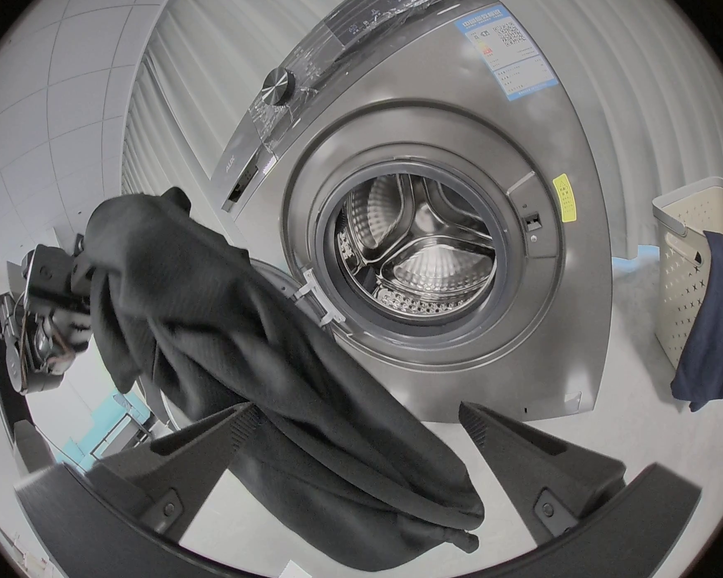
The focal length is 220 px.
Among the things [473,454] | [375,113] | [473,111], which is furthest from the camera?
[473,454]

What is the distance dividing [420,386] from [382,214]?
47.2 cm

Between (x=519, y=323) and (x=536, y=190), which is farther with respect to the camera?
(x=519, y=323)

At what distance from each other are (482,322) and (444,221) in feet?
1.042

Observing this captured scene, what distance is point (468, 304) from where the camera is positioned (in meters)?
0.383

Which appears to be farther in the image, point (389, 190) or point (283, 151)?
point (389, 190)

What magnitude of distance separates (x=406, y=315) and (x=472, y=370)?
176 mm

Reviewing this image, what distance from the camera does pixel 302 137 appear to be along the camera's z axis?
273 mm

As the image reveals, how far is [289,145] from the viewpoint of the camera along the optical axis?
28.6 centimetres

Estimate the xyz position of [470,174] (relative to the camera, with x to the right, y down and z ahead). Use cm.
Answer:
(13.3, -13.9, 22.7)

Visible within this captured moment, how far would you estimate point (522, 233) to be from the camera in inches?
9.10

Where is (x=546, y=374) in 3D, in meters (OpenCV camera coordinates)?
(0.337, 0.151, 0.301)

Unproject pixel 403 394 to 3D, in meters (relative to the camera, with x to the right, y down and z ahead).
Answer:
(0.108, 0.269, 0.509)

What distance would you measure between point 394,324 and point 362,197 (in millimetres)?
389

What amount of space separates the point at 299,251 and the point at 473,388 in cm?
45.4

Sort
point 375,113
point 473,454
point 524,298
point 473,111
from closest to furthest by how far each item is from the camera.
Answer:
point 473,111, point 375,113, point 524,298, point 473,454

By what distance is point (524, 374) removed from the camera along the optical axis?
32.2 cm

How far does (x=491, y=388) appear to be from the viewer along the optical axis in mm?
372

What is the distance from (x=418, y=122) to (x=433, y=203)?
1.047ft

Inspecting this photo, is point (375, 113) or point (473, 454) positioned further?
point (473, 454)

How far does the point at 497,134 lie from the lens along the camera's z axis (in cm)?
18.6

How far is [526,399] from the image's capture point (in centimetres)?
34.8

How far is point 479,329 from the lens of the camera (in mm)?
322
